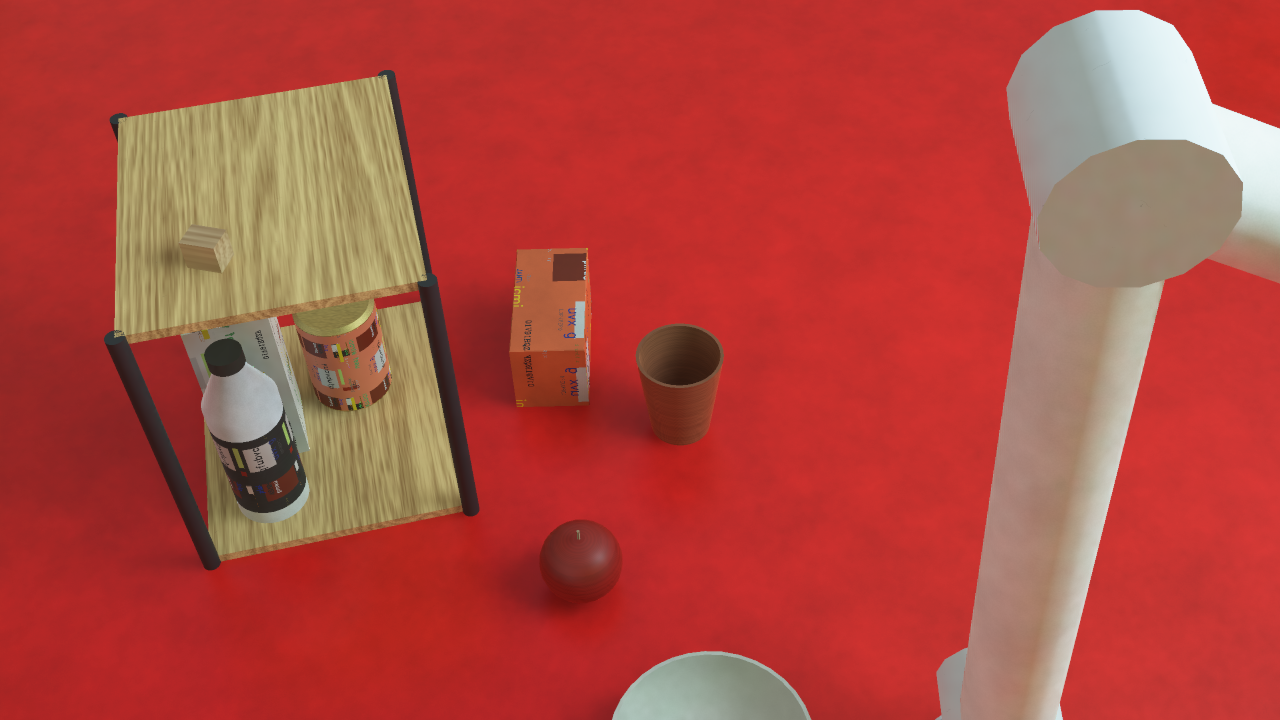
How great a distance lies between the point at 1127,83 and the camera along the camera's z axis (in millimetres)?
593

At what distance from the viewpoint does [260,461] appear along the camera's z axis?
119.7cm

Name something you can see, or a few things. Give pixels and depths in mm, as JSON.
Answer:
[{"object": "bottle", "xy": [252, 436], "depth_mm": 1174}, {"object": "box", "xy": [551, 328], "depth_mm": 1314}]

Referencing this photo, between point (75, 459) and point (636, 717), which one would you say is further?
point (75, 459)

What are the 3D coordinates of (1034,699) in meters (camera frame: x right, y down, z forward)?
(0.254, 0.218, 0.917)

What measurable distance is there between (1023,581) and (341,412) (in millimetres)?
727

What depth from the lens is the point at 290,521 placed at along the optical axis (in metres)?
1.258

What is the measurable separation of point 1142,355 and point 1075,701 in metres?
0.518

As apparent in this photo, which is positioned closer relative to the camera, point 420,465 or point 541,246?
point 420,465

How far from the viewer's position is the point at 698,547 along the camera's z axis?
123.7 centimetres

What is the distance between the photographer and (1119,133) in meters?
0.575

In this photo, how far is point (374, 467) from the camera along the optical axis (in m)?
1.297

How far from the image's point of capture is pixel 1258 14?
5.753 feet

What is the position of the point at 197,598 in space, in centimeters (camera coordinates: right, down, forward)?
(-37.7, 20.3, 121.6)

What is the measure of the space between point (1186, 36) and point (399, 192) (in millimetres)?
1071

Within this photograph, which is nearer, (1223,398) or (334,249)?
(334,249)

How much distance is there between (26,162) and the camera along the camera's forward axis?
64.03 inches

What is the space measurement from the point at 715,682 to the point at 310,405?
48.5cm
